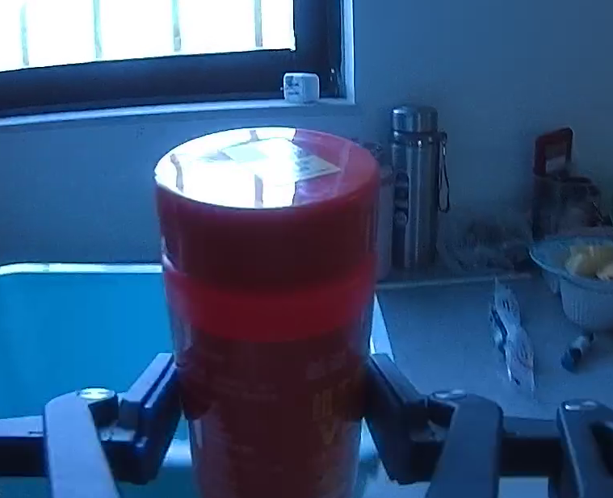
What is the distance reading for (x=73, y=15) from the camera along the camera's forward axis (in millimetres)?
941

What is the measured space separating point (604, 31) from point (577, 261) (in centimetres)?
41.5

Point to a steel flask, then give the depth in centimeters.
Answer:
[416, 185], 83.0 centimeters

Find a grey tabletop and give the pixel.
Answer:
(444, 330)

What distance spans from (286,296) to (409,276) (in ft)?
2.521

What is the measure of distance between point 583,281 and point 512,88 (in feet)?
1.118

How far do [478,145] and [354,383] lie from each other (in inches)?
32.28

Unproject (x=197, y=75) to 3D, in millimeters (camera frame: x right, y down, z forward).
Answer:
(-179, -288, 957)

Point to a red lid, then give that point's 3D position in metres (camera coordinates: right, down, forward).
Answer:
(269,242), at (-0.005, -0.001, 0.089)

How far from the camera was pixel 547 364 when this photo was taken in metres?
0.616

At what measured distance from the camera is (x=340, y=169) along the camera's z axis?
99 mm

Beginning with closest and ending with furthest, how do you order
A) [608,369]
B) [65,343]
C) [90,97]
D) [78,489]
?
[78,489] < [65,343] < [608,369] < [90,97]

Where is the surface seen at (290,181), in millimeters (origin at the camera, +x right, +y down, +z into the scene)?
(-3, -11, 95)

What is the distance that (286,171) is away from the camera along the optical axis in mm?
98

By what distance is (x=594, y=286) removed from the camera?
64.0cm

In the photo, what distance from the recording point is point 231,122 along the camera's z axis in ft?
2.801

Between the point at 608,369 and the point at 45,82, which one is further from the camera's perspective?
the point at 45,82

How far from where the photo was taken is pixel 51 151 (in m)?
0.849

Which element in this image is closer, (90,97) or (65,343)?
(65,343)

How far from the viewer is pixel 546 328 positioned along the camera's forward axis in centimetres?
68.9
